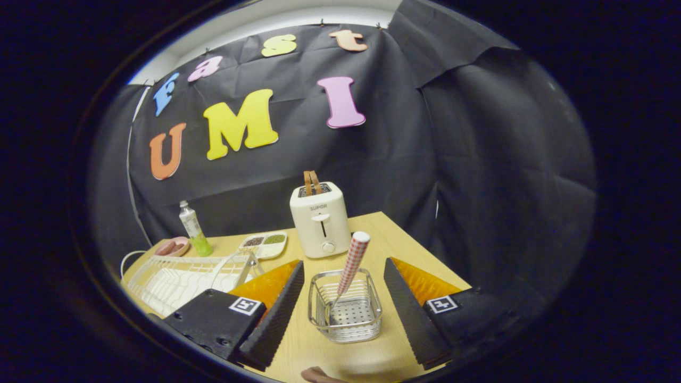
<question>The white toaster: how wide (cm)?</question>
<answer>Roughly 11.7 cm.</answer>
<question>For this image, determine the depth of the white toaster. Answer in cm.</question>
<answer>Roughly 34.4 cm.</answer>
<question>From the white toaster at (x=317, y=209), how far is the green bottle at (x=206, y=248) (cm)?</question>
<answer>Roughly 43.5 cm.</answer>
